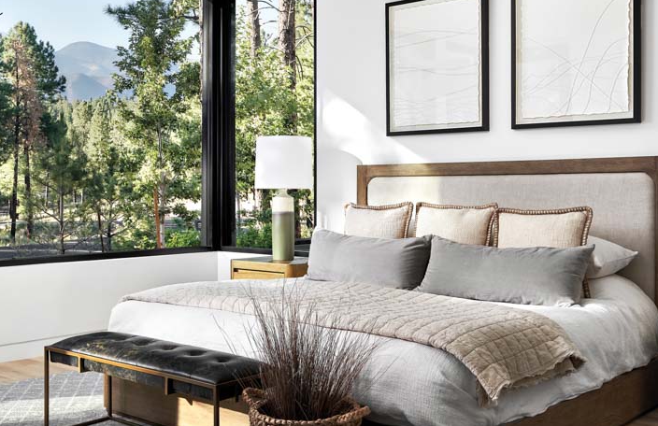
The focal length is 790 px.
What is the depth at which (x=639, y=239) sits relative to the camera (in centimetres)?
413

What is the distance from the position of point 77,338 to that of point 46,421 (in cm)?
39

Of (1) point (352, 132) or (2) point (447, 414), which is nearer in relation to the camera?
(2) point (447, 414)

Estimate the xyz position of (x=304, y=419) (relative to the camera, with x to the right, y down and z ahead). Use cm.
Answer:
(-8, 66, 252)

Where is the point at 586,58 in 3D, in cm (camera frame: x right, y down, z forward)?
(142, -85, 439)

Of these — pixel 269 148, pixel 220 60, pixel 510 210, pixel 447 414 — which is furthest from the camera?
pixel 220 60

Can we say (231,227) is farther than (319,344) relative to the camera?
Yes

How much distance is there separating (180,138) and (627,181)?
135 inches

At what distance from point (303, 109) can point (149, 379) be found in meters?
3.28

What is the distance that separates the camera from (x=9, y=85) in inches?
202

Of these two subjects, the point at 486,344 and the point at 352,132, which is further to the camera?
the point at 352,132

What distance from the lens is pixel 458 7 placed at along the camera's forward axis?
489 cm

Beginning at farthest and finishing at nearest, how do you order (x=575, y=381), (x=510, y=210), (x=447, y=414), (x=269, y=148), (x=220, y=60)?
1. (x=220, y=60)
2. (x=269, y=148)
3. (x=510, y=210)
4. (x=575, y=381)
5. (x=447, y=414)

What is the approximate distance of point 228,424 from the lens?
313 cm

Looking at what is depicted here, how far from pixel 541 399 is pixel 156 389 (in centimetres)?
165

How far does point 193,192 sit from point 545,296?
3.46m

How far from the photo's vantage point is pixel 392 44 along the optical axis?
521cm

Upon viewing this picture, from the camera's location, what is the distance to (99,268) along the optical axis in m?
5.53

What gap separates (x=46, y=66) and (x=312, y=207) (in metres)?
2.10

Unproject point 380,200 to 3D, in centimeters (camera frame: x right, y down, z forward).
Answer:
(34, -8, 517)

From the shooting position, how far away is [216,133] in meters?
6.36

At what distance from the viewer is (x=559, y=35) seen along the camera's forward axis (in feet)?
14.7

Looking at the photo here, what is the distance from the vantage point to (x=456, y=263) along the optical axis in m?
3.85
